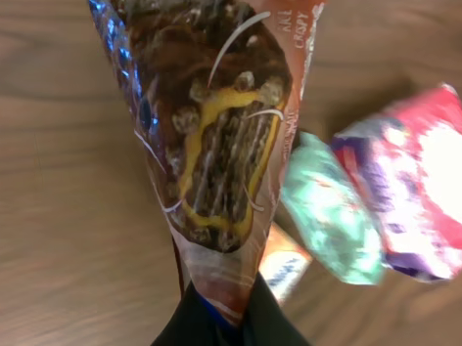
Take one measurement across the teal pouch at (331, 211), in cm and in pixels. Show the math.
True span: about 5.1 cm
Edges: (299, 232), (358, 195)
Apparent span = sqrt((358 - 299)^2 + (232 - 195)^2) = 70 px
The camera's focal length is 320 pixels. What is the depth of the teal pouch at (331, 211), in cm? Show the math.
Depth = focal length * true span / apparent span = 320 * 5.1 / 70 = 23.3 cm
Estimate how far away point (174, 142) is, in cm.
7.2
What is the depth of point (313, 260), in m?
0.264
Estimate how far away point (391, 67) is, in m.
0.343
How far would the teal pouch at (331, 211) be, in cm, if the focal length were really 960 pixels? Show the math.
Depth = focal length * true span / apparent span = 960 * 5.1 / 70 = 69.9 cm
